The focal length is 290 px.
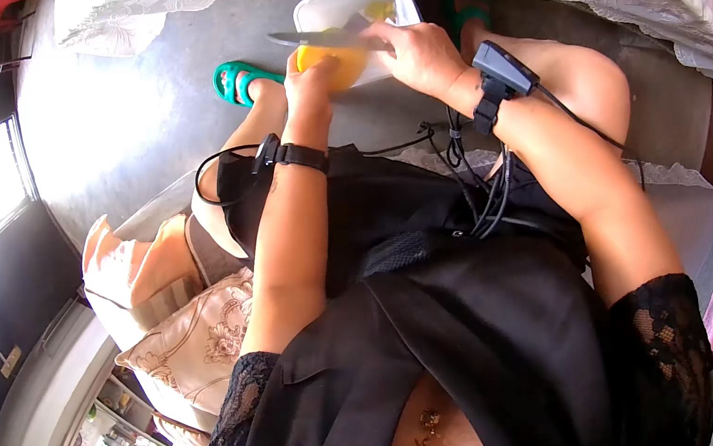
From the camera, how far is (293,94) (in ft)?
1.170

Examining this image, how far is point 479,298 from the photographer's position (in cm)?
18.8

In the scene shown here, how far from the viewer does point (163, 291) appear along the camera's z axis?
0.452m

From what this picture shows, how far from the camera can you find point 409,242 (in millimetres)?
322

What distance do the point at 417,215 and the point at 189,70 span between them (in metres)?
0.860

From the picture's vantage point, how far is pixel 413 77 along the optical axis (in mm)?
301

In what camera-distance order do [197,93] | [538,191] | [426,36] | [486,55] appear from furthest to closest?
1. [197,93]
2. [538,191]
3. [426,36]
4. [486,55]

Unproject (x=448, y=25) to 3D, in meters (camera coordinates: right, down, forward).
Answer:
(0.253, -0.529, 0.615)

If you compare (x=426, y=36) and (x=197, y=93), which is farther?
(x=197, y=93)

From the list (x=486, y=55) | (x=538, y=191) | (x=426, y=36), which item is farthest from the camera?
(x=538, y=191)

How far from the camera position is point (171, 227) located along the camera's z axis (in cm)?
45.0

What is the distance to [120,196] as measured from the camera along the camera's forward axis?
102.6cm

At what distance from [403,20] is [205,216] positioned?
18.59 inches

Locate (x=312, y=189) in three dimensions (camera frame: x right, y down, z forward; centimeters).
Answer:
(-5.4, -4.1, 35.3)

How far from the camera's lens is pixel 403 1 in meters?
0.396

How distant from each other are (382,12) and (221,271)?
0.658 metres

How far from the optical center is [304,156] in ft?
1.143

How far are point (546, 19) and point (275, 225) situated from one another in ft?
2.908

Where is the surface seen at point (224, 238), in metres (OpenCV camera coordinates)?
(-0.175, 0.022, 0.355)

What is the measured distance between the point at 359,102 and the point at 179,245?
58.3 centimetres

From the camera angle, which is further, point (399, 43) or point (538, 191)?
point (538, 191)

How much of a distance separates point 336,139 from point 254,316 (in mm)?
648
